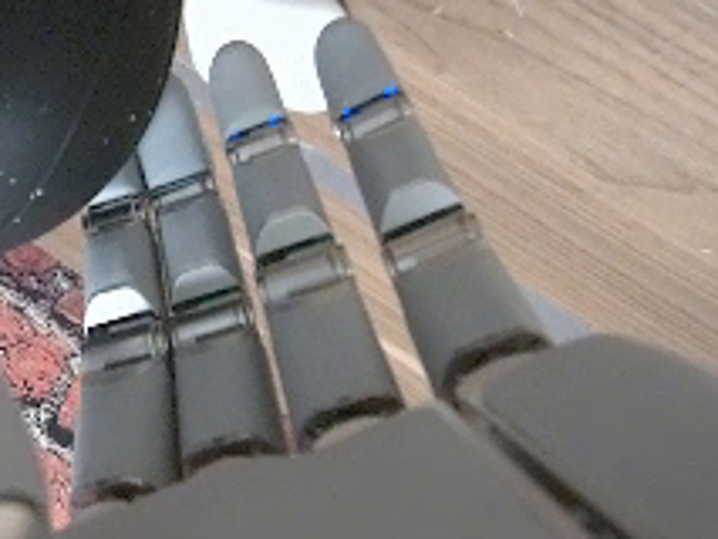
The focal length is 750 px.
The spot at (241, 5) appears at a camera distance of 25 cm.
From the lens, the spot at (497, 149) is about 29 cm away.
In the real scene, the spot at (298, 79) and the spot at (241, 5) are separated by 3 cm, point to point.
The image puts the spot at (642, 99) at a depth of 25 cm.
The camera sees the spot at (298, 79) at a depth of 26 cm.
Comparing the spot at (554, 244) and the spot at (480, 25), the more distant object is the spot at (554, 244).
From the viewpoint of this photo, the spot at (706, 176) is 27 cm away.
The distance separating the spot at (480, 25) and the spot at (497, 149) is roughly 5 cm.
